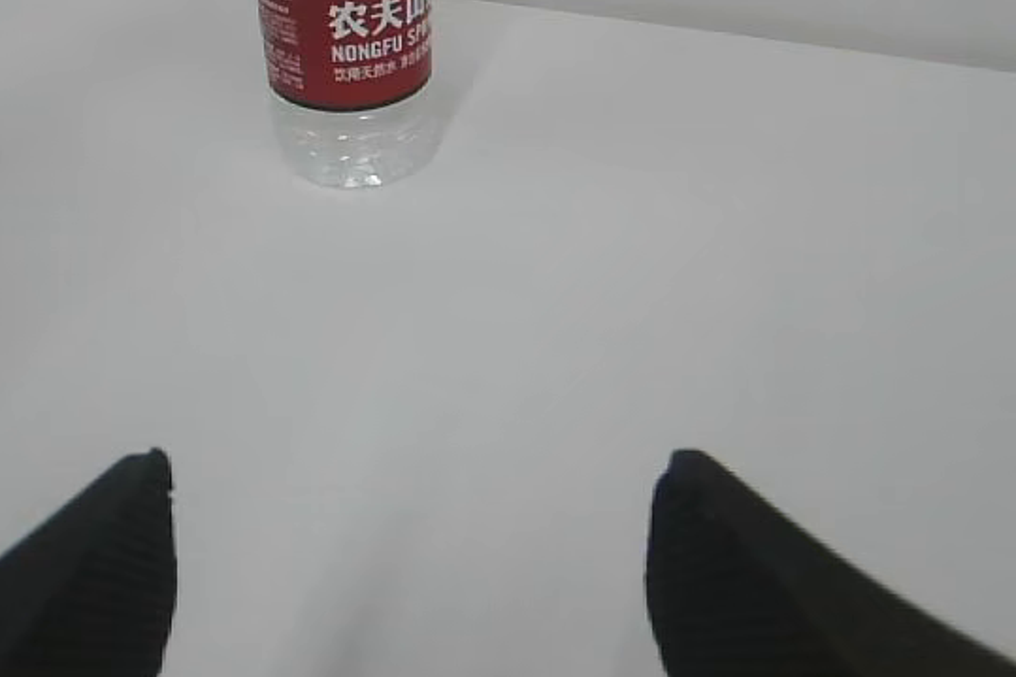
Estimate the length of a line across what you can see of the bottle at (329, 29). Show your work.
True size ~ 5.8 cm
Opposite edges: (262, 32), (428, 25)
Size in the image = sqrt((428 - 262)**2 + (32 - 25)**2) = 166 px
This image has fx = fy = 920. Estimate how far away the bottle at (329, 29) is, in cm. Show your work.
Depth = focal length * true size / size in the image = 920 * 5.8 / 166 = 32.1 cm
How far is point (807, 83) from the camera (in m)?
0.41
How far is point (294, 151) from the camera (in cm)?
35.1
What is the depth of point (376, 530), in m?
0.24
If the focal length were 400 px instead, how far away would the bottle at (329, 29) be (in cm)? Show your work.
Depth = focal length * true size / size in the image = 400 * 5.8 / 166 = 14.0 cm
